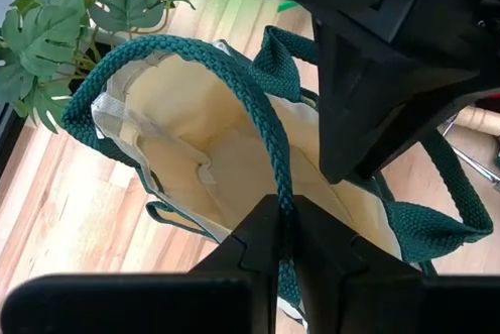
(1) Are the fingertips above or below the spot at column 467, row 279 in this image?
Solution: above
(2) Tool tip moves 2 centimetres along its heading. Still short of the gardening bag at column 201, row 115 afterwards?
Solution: yes
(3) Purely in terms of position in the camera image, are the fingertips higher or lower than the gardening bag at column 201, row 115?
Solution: lower
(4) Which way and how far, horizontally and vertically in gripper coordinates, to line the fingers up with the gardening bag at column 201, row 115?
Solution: 3.4 centimetres left / 2.4 centimetres up
